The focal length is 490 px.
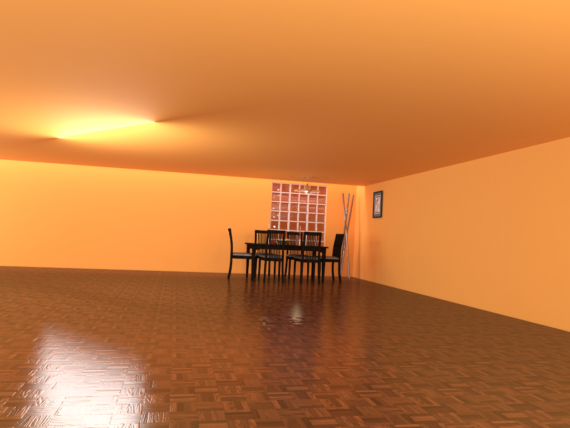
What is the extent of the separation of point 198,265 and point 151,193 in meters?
1.53

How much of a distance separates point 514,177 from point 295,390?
386 centimetres

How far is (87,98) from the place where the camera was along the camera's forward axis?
153 inches

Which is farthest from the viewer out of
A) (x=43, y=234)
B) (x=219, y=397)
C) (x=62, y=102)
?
(x=43, y=234)

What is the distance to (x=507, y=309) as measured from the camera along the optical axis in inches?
201

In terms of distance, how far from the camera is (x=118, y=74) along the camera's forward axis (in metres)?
3.26

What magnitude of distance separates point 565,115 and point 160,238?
6729mm

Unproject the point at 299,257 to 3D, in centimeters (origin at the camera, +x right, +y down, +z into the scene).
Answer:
(23, 68, 771)

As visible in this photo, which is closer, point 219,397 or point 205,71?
point 219,397

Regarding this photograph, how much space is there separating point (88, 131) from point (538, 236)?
4.65 metres

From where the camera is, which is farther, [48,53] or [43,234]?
[43,234]

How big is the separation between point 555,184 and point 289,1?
11.5ft

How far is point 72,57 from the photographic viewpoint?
2.97 meters

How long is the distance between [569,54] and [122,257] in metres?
7.57

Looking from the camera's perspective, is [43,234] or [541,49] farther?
[43,234]

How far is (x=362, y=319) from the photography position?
4.43 meters

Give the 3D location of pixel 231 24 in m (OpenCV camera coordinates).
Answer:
(-0.26, -0.92, 2.39)

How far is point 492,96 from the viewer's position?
10.9 ft

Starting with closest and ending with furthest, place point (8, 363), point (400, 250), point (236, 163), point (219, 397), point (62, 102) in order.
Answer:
1. point (219, 397)
2. point (8, 363)
3. point (62, 102)
4. point (236, 163)
5. point (400, 250)

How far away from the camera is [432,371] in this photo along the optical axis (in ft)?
8.91

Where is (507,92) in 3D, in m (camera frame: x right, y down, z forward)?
(1.45, -0.79, 3.23)

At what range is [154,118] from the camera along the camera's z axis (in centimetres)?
447

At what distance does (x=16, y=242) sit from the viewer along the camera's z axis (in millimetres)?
8229
